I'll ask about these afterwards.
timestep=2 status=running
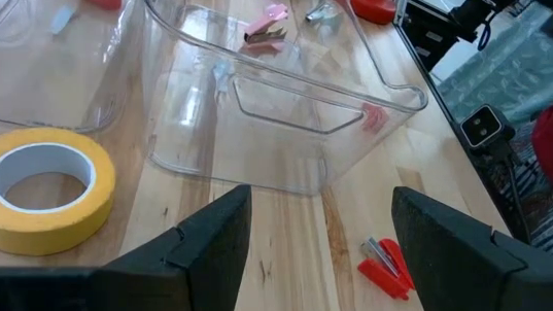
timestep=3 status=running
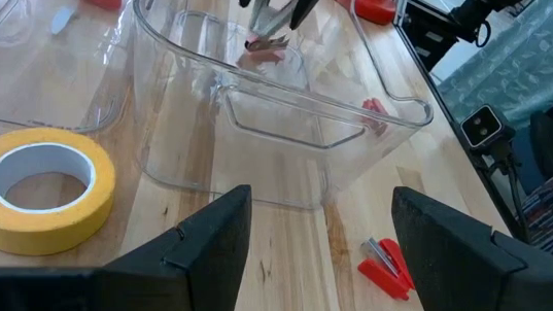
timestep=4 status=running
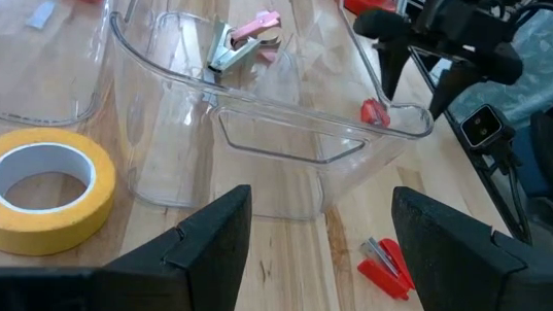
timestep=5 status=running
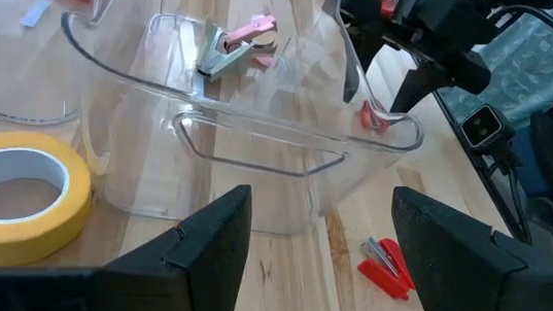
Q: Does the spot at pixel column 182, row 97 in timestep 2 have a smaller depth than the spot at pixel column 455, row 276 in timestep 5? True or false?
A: false
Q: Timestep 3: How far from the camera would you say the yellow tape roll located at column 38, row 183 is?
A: 19.4 centimeters
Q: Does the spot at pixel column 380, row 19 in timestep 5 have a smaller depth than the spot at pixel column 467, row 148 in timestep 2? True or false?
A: true
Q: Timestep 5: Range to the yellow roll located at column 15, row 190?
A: 18.6 centimeters
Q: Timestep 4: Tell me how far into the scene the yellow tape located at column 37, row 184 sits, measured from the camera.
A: 19.4 centimeters
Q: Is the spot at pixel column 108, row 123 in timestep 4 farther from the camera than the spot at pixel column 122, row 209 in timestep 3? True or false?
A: true
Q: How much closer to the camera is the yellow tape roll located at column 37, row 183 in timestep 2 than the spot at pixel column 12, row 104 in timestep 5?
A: 3.4 centimeters
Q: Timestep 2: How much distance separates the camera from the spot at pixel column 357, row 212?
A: 28.7 centimeters
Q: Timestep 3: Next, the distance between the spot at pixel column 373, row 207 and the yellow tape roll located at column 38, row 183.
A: 25.3 centimeters
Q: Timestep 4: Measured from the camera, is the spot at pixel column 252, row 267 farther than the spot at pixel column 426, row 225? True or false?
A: true
